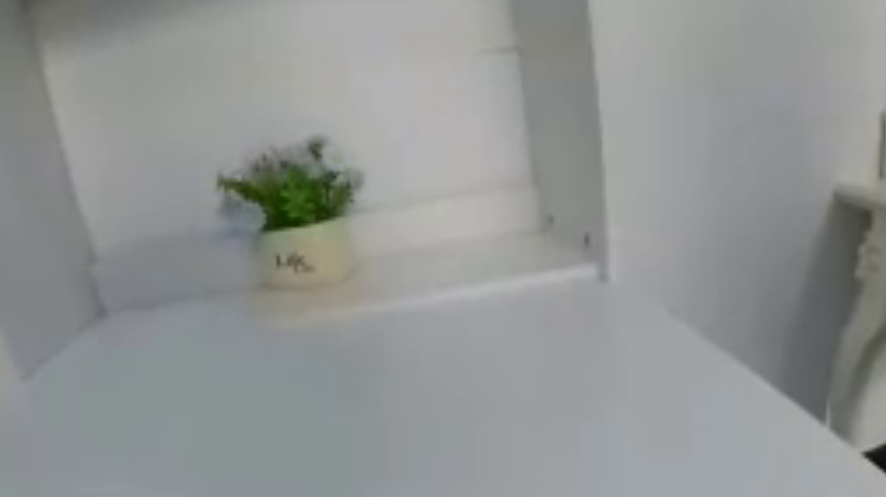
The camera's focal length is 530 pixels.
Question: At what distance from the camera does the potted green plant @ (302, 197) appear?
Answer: 24.3 in

